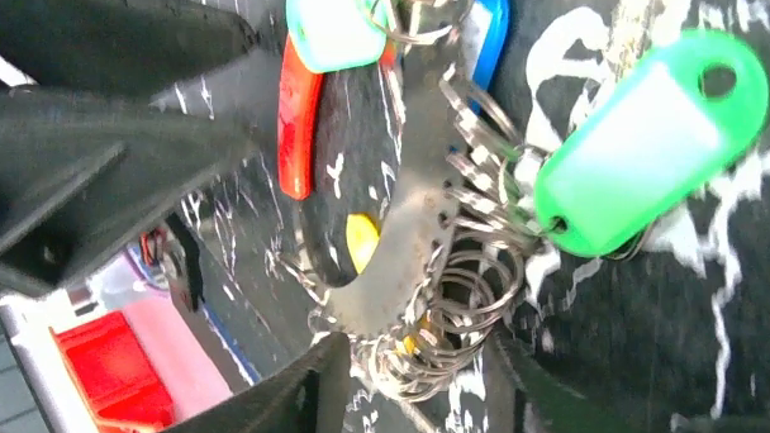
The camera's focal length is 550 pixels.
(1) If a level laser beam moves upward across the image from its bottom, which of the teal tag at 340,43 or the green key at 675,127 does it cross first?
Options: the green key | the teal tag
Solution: the green key
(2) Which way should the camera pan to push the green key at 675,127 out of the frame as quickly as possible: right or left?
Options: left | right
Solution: left
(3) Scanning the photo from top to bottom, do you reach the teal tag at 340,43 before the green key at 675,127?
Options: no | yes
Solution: yes
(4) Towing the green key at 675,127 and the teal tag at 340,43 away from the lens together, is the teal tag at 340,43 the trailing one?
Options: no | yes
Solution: no
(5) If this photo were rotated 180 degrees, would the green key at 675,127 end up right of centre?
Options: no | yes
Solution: no
